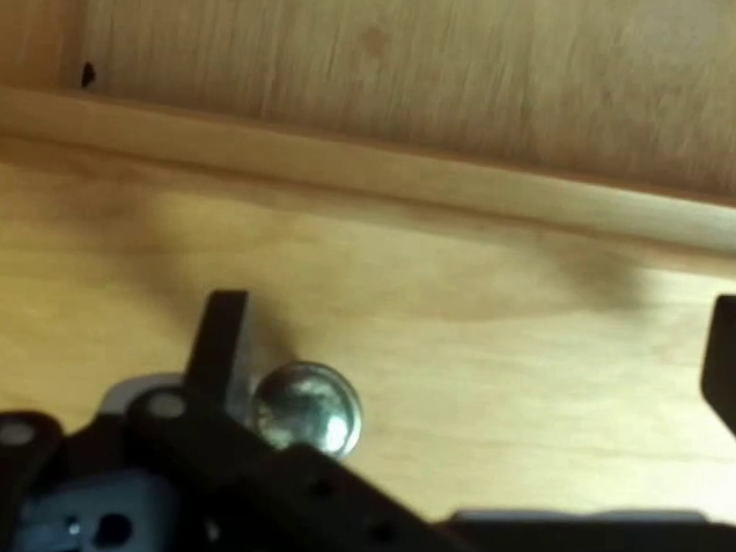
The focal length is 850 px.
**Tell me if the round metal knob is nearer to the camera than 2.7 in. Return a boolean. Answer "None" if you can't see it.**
False

